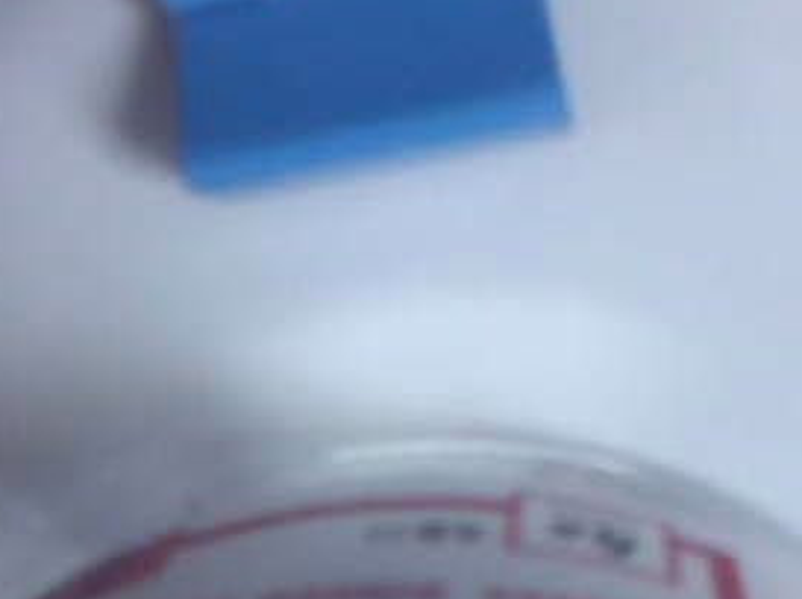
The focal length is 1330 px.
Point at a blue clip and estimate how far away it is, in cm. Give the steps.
Pixel: (389, 45)
Edges: (179, 77), (543, 11)
Size in pixels = √((543 - 179)² + (77 - 11)²) = 370 px
Actual size ≈ 2.4 cm
Depth = focal length · actual size / size in pixels = 1330 · 2.4 / 370 = 8.6 cm
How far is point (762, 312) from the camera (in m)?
0.094
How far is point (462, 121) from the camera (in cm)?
8.5
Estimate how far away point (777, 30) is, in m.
0.088
